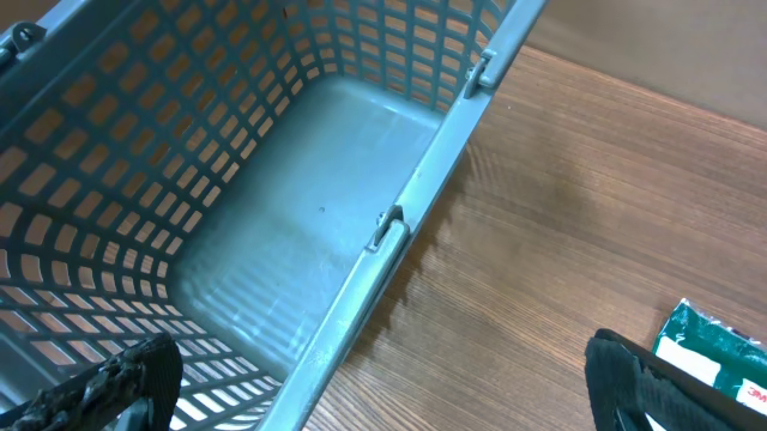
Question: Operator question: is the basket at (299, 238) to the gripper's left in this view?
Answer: yes

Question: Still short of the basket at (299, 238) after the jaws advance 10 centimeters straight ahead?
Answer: yes

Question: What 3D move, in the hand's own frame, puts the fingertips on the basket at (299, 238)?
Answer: 9.9 centimeters left, 15.0 centimeters down and 32.3 centimeters forward

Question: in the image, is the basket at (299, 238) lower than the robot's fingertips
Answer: no

